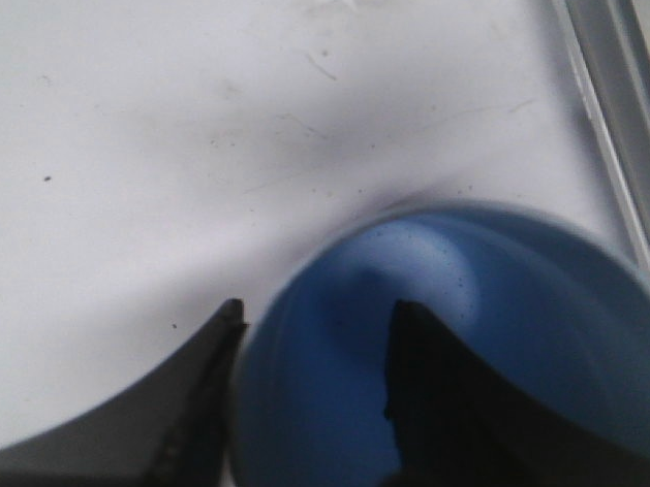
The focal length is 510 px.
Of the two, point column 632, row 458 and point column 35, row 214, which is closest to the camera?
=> Point column 632, row 458.
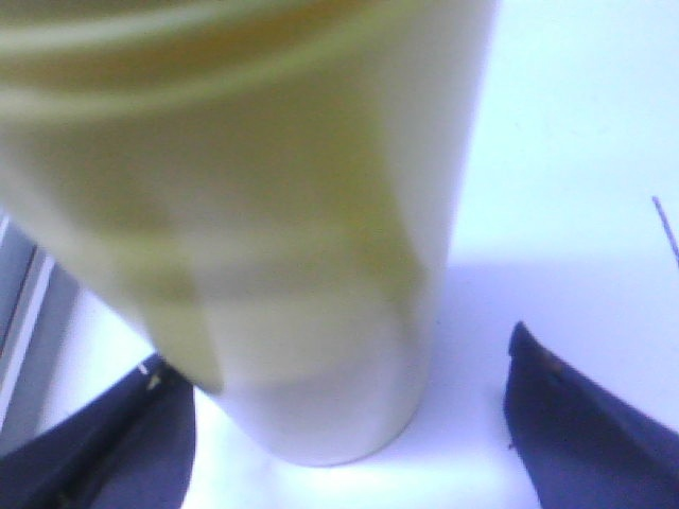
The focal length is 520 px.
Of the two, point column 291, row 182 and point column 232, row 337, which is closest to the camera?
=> Point column 291, row 182.
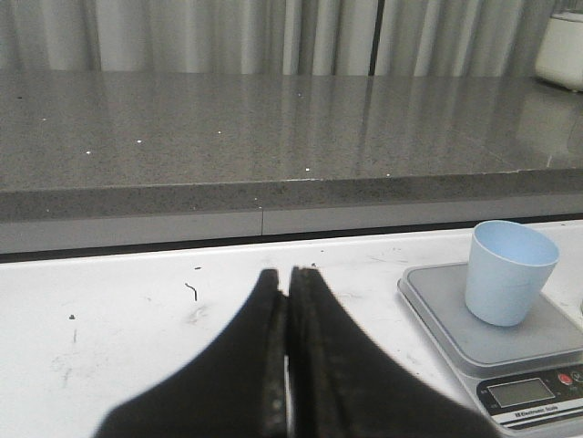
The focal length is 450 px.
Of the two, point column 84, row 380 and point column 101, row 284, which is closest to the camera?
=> Point column 84, row 380.
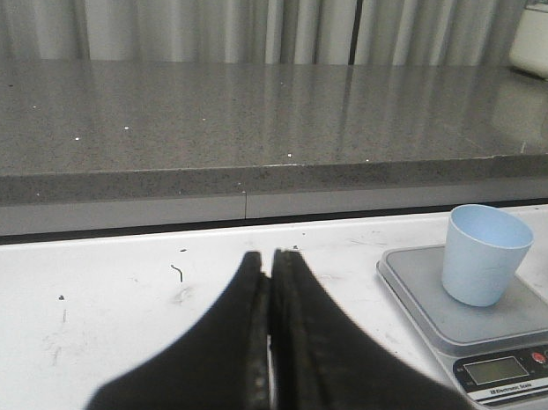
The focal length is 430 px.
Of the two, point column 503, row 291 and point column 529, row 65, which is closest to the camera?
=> Point column 503, row 291.
